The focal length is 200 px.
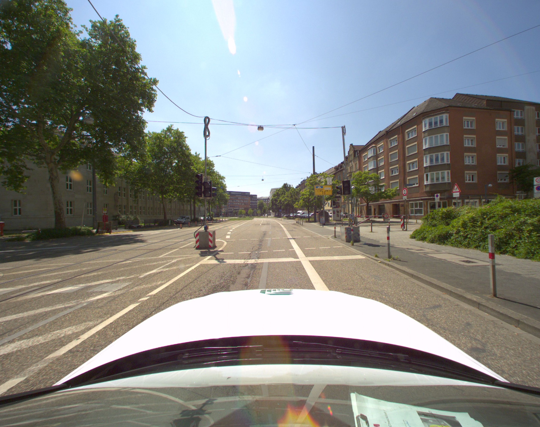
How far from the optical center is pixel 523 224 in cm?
619

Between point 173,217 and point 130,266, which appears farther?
point 173,217

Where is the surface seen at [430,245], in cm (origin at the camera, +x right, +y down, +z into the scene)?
(620, 132, 801)

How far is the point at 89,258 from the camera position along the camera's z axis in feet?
25.8

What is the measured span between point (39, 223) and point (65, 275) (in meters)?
31.0

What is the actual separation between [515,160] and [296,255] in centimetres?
4528

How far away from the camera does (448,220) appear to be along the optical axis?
9.69 metres

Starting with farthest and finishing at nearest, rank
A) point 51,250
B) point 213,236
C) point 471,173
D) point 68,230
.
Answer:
point 471,173 → point 68,230 → point 51,250 → point 213,236

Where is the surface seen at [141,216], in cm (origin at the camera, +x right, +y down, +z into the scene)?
(-2959, 91, 4531)

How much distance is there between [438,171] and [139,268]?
123 ft

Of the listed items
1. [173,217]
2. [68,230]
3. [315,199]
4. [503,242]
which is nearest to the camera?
[503,242]

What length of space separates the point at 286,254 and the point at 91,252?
9067mm

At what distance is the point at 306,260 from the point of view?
6473mm

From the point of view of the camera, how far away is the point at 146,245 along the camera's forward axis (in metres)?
11.2

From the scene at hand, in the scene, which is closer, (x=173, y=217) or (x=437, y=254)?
(x=437, y=254)

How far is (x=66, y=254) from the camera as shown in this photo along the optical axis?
29.3 ft

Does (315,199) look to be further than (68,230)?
Yes

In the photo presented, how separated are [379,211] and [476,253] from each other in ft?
130

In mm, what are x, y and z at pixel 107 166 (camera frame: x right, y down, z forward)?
(-16951, -4563, 20564)

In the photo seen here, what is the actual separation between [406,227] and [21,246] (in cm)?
2858

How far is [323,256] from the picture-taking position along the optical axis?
7122 mm

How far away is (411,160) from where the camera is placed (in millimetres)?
33764

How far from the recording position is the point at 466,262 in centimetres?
554
